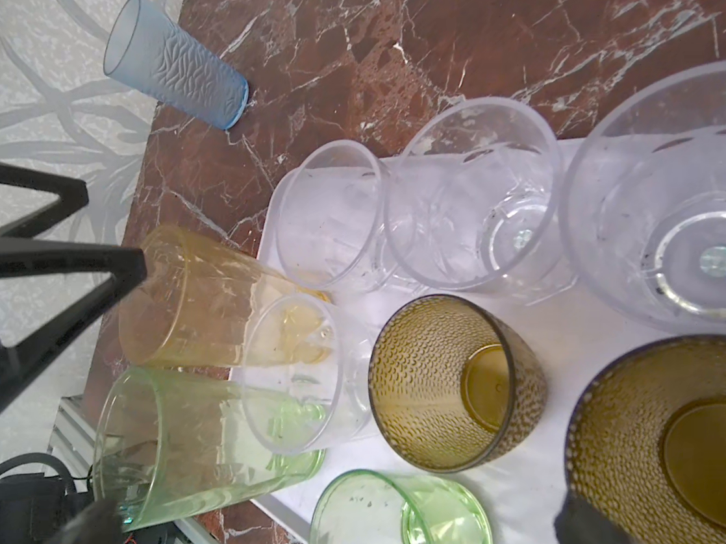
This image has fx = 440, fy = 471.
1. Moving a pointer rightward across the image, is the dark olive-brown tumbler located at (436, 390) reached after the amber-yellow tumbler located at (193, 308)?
yes
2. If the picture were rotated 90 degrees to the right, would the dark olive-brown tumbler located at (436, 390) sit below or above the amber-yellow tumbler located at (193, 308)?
below
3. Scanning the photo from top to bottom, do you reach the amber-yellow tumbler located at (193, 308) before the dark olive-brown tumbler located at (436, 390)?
yes
